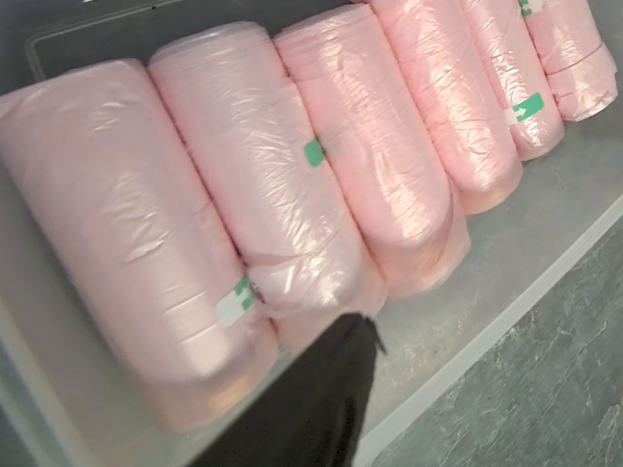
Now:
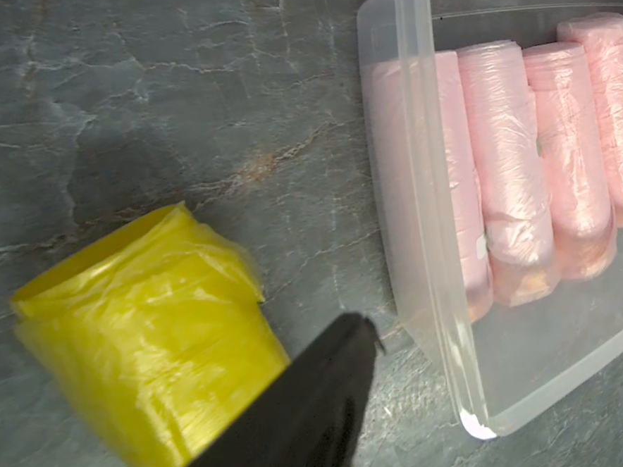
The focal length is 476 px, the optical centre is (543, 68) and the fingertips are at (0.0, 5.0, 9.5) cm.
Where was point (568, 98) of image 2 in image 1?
[345, 83]
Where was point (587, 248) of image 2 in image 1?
[417, 258]
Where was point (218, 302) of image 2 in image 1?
out of view
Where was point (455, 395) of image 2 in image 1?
out of view
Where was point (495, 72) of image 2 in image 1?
[211, 73]
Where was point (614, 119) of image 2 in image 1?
[438, 89]
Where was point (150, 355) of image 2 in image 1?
out of view
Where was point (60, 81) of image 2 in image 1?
out of view
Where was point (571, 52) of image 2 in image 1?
[339, 20]
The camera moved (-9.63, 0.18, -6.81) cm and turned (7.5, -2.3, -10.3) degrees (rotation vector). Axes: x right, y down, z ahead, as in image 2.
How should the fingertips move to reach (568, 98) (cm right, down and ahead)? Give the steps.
Same point in image 1: (345, 83)
Lens distortion: small
With the camera's turn undone = (345, 83) rotated by (-7.5, 2.3, 10.3) degrees = (360, 111)
Disparity in x = 360 − 568 = -208 px
Pixels from centre = 360 − 543 = -183 px
Depth = (focal length × move right − pixels from centre × move ahead) / disparity = (476 × (-9.63) − (-183) × (-6.81)) / (-208) = (-4583.88 − 1246.23) / (-208) = -5830.11 / (-208) = 28.0 cm
Right of the camera = (x − centre x) × depth / focal length = (568 − 543) × 28.0 / 476 = 1.5 cm
Down from the camera = (y − centre y) × depth / focal length = (98 − 68) × 28.0 / 476 = 1.8 cm
From the fingertips = (right, down, depth) − fingertips = (1.5, 1.8, 28.0) − (0.0, 5.0, 9.5) = (1.5, -3.2, 18.5) cm
If I closed now, would that point be between the fingertips? no
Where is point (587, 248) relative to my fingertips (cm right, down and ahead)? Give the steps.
Same point in image 1: (417, 258)
Lens distortion: small
With the camera's turn undone = (417, 258) rotated by (-7.5, 2.3, 10.3) degrees = (391, 306)
Disparity in x = 391 − 587 = -196 px
Pixels from centre = 391 − 543 = -152 px
Depth = (focal length × move right − pixels from centre × move ahead) / disparity = (476 × (-9.63) − (-152) × (-6.81)) / (-196) = (-4583.88 − 1035.12) / (-196) = -5619 / (-196) = 28.7 cm
Right of the camera ≈ 2.6 cm
Down from the camera ≈ 10.2 cm
From the fingertips = (right, down, depth) − fingertips = (2.6, 10.2, 28.7) − (0.0, 5.0, 9.5) = (2.6, 5.2, 19.2) cm
If I closed now, would that point be between the fingertips? no
